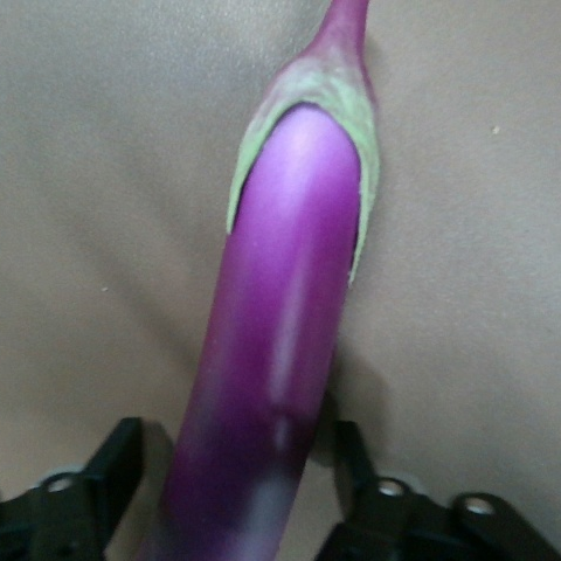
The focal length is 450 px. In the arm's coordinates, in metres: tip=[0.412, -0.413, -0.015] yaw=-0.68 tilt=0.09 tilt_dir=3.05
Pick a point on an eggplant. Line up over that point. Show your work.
Eggplant: at (282, 350)
Going straight down, the gripper lands at: (238, 456)
Gap right in the picture ≈ 0.018 m
Gap up in the picture ≈ 0.054 m
Picture right, in the arm's axes = (cos(yaw), sin(yaw)) = (cos(-0.68), sin(-0.68)) = (0.778, -0.629)
Picture up, in the arm's axes = (-sin(yaw), cos(yaw)) = (0.629, 0.778)
Move = gap right × picture right + gap up × picture up = 0.018 × (0.778, -0.629) + 0.054 × (0.629, 0.778) = (0.048, 0.031) m
Goal = tip + move = (0.412, -0.413) + (0.048, 0.031) = (0.460, -0.382) m
Length of the move = √(0.048² + 0.031²) = 0.057 m
Lined up already (within 0.02 m)? 0.057 ≥ 0.02, so no
